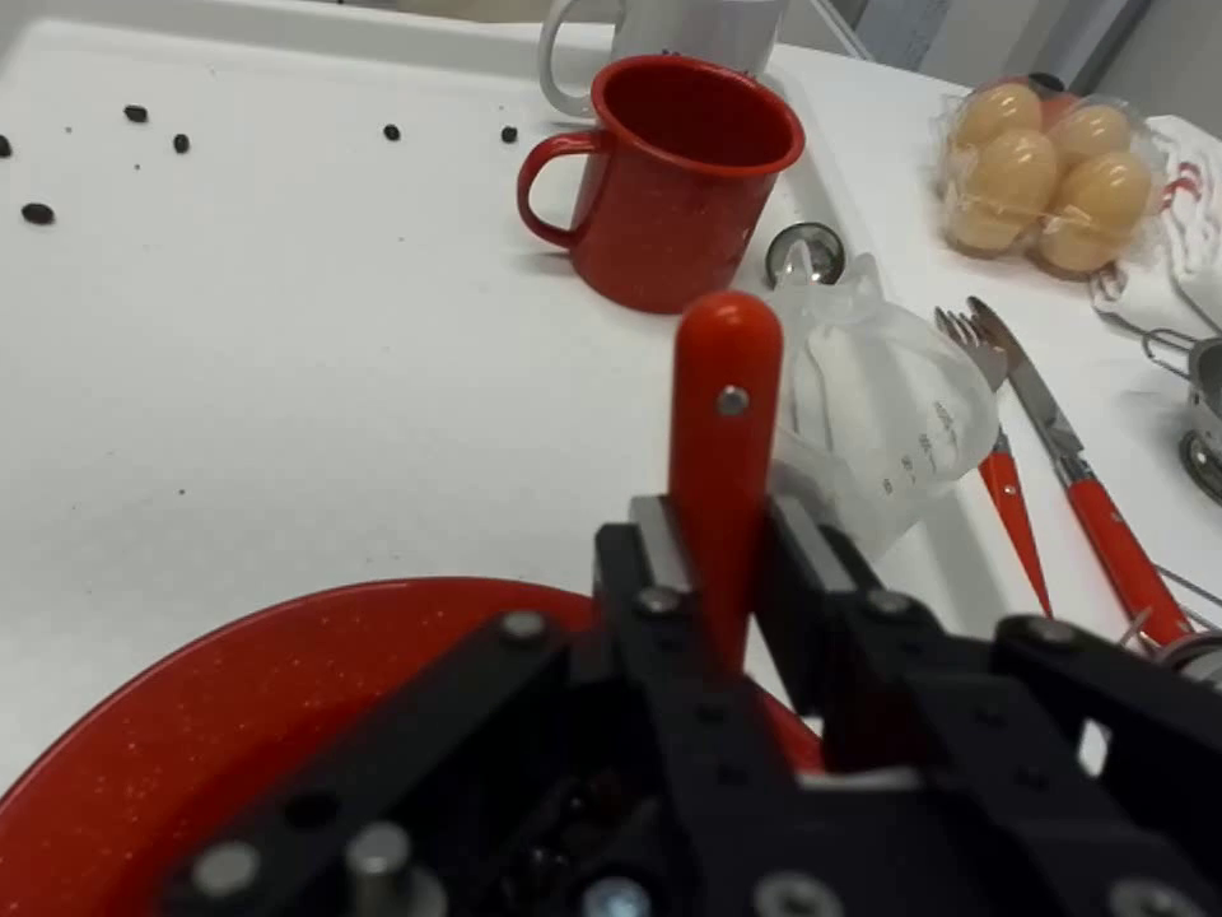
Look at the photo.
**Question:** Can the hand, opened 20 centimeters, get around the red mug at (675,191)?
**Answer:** yes

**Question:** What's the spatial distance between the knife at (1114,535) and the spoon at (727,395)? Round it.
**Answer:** 29 centimeters

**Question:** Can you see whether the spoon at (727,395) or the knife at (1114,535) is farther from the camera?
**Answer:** the knife

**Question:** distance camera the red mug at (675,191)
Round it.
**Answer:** 37 centimeters

